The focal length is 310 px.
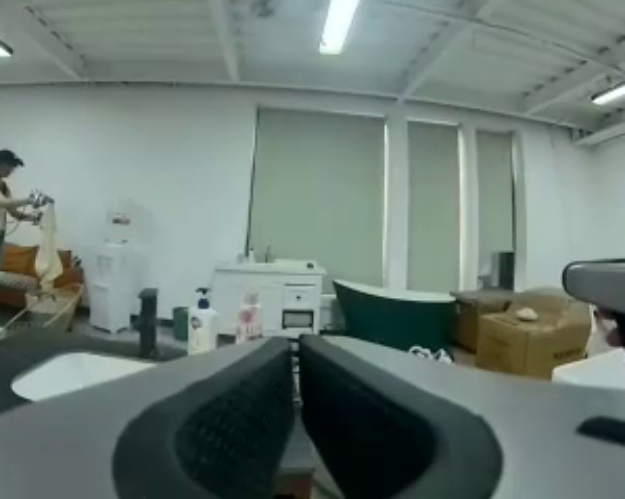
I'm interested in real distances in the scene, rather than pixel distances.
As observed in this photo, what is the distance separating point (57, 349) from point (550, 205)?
491.7cm

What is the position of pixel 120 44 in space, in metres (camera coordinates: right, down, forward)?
(-1.963, -2.000, 2.388)

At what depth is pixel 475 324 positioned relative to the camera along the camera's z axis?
2.86 meters

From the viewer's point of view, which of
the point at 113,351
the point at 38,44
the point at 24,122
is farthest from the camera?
the point at 24,122

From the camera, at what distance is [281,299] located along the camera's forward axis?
2.86 m

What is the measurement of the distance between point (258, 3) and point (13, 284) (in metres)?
3.31

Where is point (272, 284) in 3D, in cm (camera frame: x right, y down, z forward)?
(-35.0, 32.2, 284.0)

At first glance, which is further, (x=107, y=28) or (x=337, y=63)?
(x=337, y=63)

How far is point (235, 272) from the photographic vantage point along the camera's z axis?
2.78 m

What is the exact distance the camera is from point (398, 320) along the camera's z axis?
2879 millimetres

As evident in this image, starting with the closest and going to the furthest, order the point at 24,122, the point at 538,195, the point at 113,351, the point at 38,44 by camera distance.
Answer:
the point at 113,351, the point at 38,44, the point at 24,122, the point at 538,195

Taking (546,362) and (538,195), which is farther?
(538,195)

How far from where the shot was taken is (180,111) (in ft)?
10.03

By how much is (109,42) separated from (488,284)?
16.916 ft

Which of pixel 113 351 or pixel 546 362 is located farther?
pixel 546 362

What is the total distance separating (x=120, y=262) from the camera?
8.975 ft

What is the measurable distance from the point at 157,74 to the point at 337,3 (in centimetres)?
226.8

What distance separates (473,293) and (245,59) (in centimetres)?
349.8

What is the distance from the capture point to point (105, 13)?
1860 mm

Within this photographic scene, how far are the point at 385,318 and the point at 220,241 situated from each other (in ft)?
5.91

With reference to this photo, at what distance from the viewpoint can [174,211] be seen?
3.14 m

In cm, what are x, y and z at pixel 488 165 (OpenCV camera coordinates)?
(225.6, -97.5, 367.2)

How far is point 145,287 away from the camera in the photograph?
3136 mm
